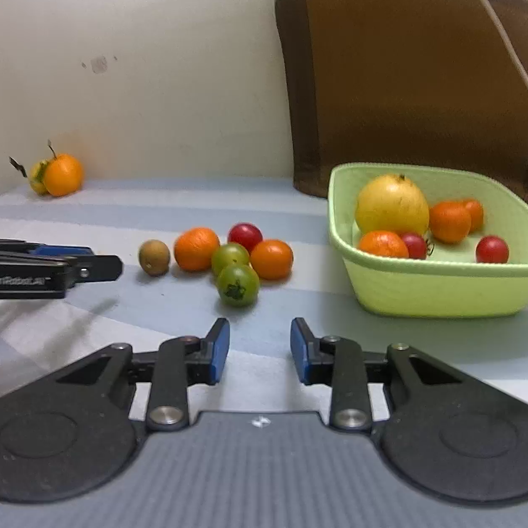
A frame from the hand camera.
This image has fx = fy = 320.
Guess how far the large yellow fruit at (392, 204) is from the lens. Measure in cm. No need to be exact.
21 centimetres
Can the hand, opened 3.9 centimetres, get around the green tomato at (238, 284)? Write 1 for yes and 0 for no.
1
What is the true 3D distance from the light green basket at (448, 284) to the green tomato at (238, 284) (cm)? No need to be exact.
12 centimetres
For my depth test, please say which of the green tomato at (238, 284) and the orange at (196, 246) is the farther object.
the orange
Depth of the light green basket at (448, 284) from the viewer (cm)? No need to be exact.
14 centimetres
